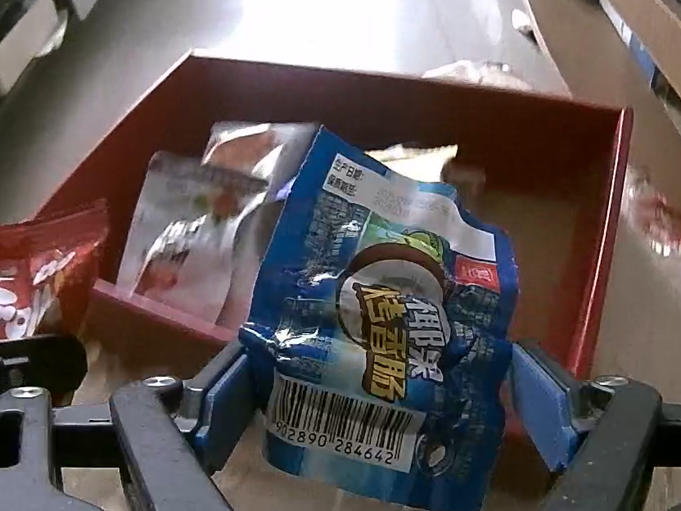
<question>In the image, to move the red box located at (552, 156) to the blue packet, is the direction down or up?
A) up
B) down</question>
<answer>B</answer>
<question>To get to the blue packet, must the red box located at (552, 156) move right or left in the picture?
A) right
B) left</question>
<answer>B</answer>
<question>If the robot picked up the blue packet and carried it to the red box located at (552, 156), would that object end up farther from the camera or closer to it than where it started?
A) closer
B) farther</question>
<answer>B</answer>
